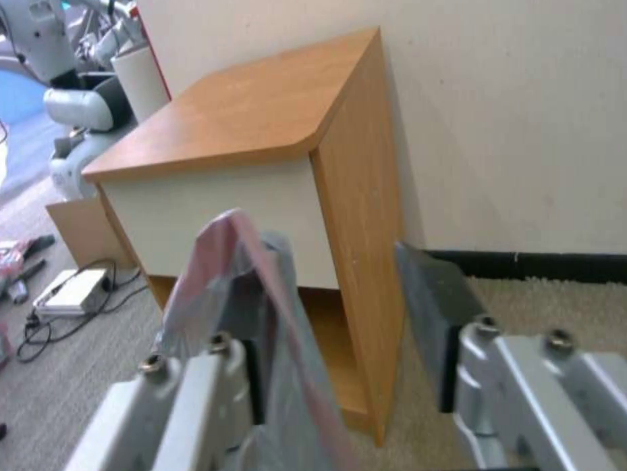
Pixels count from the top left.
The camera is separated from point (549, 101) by 54.0 cm.
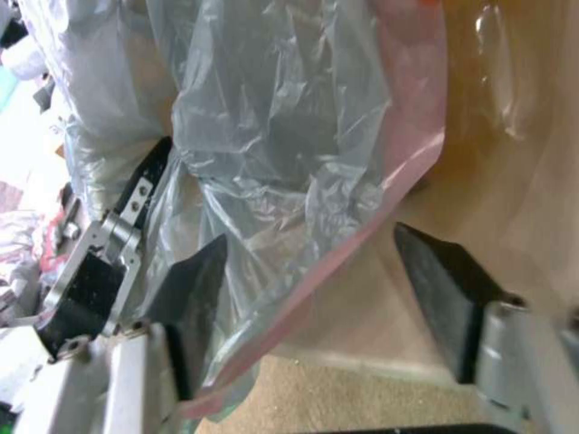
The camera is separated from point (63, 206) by 142.4 cm.
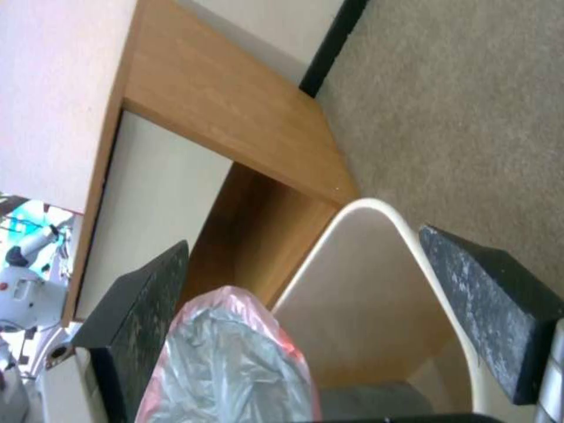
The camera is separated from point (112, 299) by 8.6 cm.
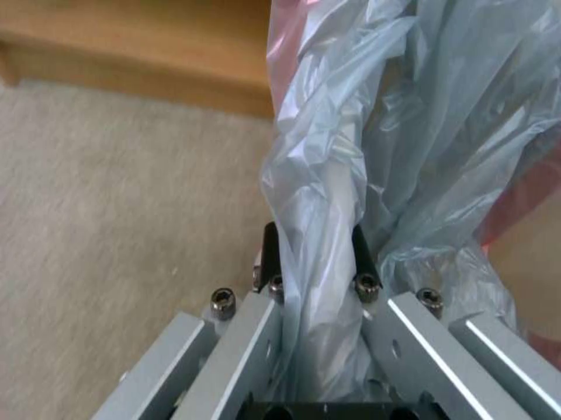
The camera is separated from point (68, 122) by 36.9 cm.
